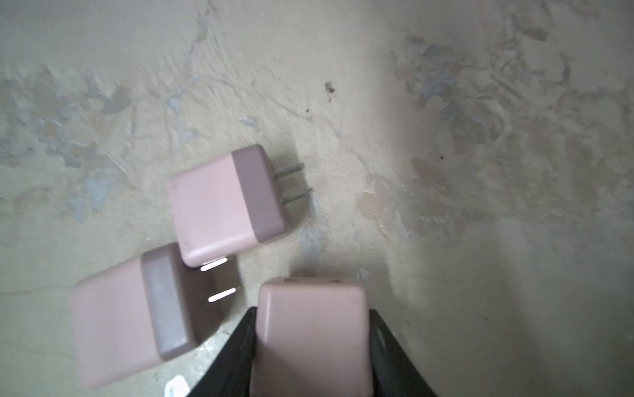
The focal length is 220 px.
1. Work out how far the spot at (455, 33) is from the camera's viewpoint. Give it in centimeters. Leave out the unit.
14.6
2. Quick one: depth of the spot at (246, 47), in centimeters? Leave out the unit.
14.3
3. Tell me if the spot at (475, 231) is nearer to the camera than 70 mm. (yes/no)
No.
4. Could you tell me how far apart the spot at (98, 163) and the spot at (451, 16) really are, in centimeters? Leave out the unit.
23.7
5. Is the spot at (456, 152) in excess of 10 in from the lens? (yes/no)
No.
